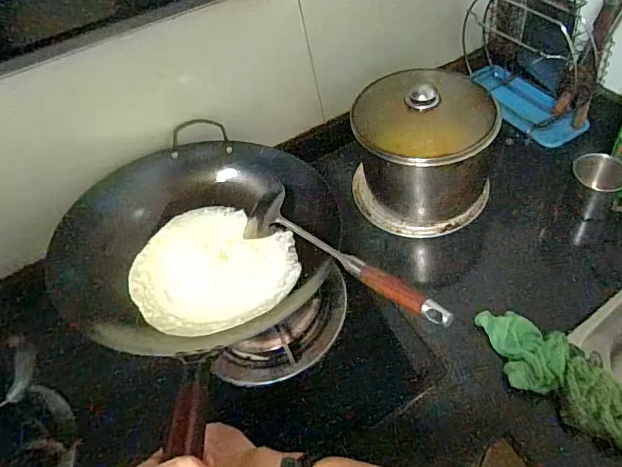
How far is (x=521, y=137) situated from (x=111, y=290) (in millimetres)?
723

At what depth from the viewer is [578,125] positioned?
2.600ft

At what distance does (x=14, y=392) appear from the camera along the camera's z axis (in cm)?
54.0

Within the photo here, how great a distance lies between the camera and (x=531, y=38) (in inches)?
31.56

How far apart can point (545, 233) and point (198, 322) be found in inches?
23.97

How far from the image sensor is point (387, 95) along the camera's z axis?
70.6 cm

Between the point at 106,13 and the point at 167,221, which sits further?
the point at 167,221

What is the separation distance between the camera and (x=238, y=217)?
2.477 feet

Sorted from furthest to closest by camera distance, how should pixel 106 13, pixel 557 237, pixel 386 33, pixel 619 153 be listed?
pixel 386 33 → pixel 557 237 → pixel 619 153 → pixel 106 13

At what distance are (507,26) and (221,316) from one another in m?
0.735

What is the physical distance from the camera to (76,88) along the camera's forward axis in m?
0.851

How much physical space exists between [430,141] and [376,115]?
0.092m

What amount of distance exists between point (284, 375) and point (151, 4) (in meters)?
0.520

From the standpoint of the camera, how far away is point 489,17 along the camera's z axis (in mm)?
846

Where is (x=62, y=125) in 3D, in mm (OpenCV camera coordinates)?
(-437, -198, 875)

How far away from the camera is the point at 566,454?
1.810ft

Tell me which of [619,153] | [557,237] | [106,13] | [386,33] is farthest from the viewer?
[386,33]

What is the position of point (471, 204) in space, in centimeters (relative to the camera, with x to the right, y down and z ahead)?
(27.6, -5.0, 76.5)

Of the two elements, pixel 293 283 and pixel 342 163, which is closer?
pixel 293 283

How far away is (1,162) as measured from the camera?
2.760 ft

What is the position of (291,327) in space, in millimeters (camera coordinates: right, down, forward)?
(-22, 126, 676)

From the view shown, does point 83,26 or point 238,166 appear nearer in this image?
point 83,26

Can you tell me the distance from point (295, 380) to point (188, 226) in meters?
0.277
